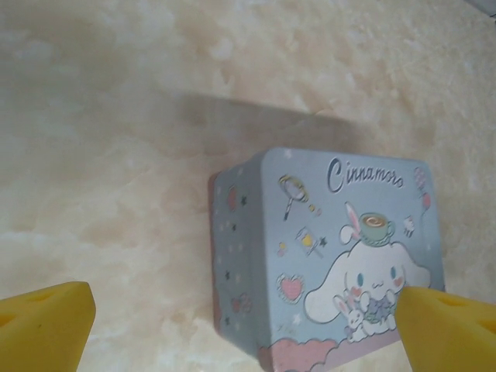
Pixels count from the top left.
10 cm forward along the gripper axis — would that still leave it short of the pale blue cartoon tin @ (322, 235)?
No
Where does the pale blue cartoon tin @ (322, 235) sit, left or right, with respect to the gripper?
Right, as far as I can tell.
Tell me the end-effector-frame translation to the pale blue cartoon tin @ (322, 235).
Go 4.6 cm to the right, 3.3 cm down and 8.2 cm forward.
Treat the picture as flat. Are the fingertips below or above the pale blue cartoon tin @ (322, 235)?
In the picture, the fingertips are below the pale blue cartoon tin @ (322, 235).
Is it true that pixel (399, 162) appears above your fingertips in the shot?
Yes.
